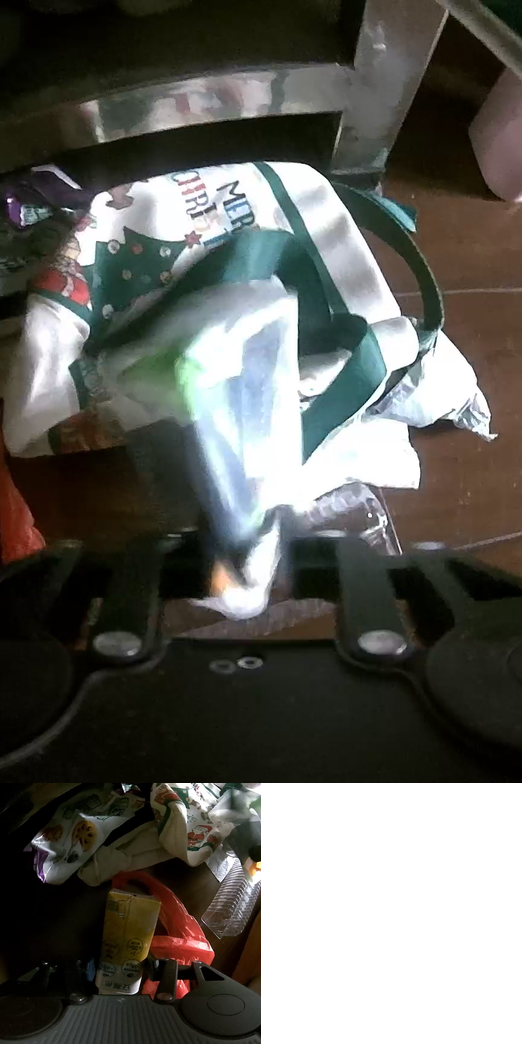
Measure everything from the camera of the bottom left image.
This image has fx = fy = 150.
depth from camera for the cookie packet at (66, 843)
14.0 cm
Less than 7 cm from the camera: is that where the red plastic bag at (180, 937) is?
no
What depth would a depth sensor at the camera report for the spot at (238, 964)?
20.9 cm
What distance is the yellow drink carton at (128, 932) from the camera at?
11.4 cm
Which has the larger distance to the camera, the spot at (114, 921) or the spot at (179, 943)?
the spot at (179, 943)
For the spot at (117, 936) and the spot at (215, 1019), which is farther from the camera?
the spot at (117, 936)
